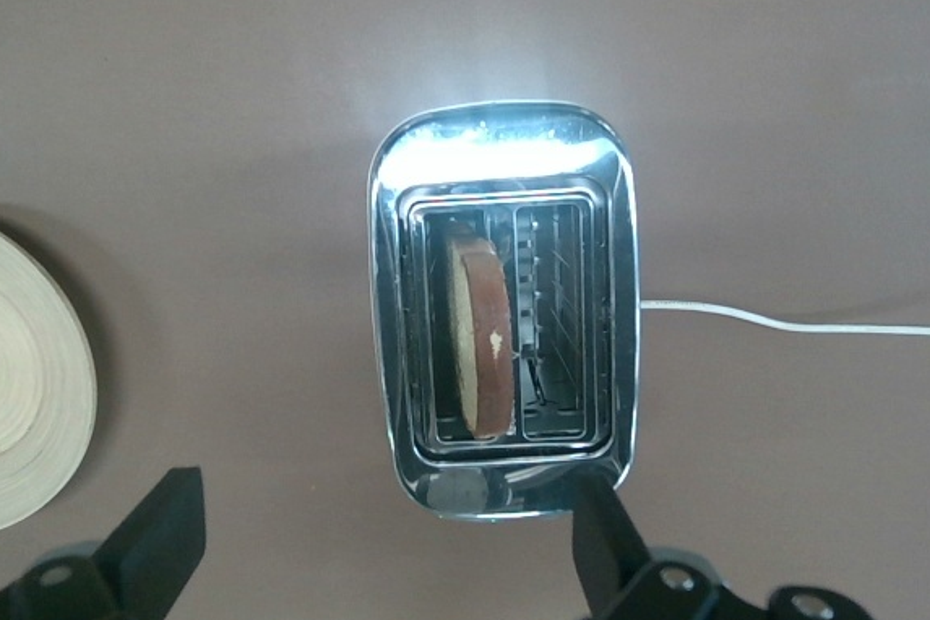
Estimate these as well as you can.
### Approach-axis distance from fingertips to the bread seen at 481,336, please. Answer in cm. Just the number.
14.8

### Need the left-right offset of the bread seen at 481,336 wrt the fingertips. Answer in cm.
3.4 to the right

